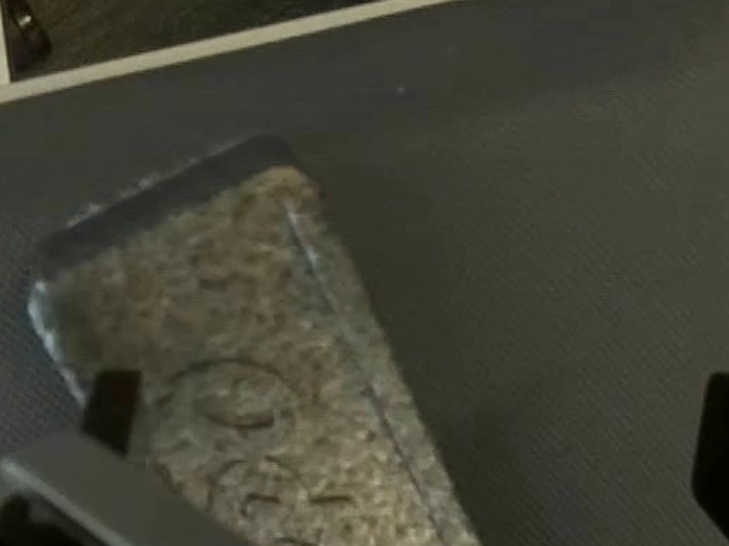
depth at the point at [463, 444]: 215 millimetres
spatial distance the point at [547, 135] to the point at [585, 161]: 10 millimetres
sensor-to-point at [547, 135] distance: 208 millimetres
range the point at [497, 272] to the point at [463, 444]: 36 millimetres
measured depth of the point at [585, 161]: 212 millimetres
